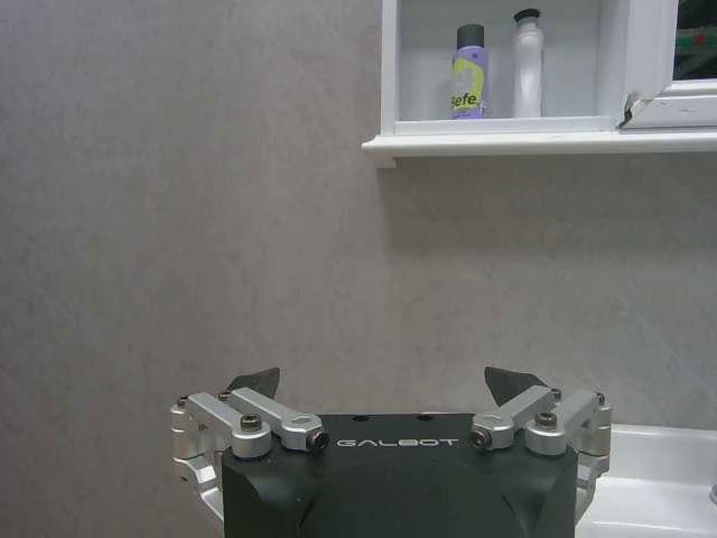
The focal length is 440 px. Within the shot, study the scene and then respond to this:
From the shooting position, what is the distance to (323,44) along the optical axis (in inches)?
25.63

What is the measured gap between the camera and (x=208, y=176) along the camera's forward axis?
697 millimetres

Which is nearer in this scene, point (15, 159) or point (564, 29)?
point (564, 29)

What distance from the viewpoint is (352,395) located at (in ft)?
2.247

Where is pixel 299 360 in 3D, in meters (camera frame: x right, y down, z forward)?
(-0.097, 0.135, 0.695)

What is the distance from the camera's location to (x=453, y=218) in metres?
0.635

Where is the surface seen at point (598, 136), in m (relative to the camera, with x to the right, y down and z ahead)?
(0.267, -0.156, 0.489)

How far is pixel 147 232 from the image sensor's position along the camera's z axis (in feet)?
2.370

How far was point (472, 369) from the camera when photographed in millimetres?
649

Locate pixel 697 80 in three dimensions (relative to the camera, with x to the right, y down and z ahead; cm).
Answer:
(36.9, -21.4, 47.7)

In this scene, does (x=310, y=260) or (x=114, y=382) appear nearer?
(x=310, y=260)

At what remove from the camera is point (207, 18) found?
677 millimetres

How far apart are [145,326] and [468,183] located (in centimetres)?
57.4

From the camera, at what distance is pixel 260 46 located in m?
0.667

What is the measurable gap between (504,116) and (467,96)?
0.102 meters

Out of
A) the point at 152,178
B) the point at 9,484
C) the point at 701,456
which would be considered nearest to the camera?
the point at 701,456

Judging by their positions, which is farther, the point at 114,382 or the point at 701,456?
the point at 114,382

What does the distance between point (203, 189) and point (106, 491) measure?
56.8 centimetres

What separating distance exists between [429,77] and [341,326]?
15.27 inches

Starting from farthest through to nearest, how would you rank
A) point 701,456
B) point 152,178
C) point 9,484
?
1. point 9,484
2. point 152,178
3. point 701,456

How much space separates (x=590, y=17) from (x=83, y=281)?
2.890ft

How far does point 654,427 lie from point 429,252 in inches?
15.71

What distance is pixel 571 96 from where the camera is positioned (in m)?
0.595
